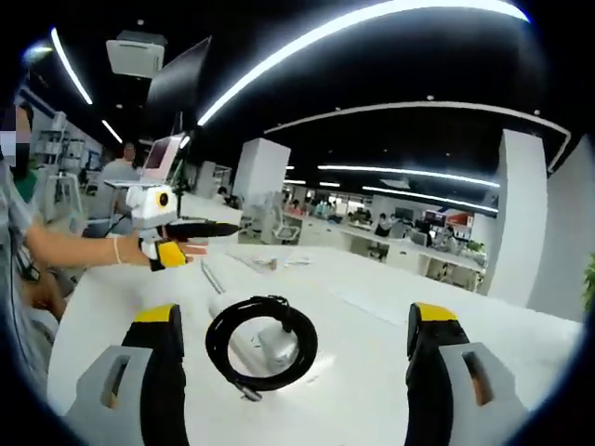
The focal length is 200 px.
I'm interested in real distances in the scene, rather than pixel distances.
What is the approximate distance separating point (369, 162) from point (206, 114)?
13.516 feet

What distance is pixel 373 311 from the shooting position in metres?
0.403

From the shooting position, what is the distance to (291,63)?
2.140 meters

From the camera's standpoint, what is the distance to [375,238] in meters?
2.604

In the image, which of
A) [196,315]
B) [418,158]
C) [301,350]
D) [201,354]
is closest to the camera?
[301,350]

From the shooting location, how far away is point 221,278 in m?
0.440

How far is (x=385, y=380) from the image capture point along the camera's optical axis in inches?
7.17

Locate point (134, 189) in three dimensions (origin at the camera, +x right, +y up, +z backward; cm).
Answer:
(-26.5, 5.5, -23.9)

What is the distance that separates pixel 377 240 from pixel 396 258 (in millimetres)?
388

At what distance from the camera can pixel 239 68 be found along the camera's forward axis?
2.219 m

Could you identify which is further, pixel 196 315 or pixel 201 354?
pixel 196 315

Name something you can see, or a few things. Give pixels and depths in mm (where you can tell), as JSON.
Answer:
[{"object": "black cable coil", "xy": [262, 346]}, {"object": "table", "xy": [372, 372], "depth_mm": 203}, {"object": "power strip", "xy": [234, 321], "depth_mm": 132}]

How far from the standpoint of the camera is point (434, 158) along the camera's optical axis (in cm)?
326.6

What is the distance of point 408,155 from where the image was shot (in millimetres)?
3704

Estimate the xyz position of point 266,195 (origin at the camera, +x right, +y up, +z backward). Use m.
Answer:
(-0.722, 0.672, -4.781)

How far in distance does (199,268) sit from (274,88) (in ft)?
11.384

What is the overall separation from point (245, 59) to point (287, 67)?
63.4cm

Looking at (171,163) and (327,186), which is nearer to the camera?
(171,163)
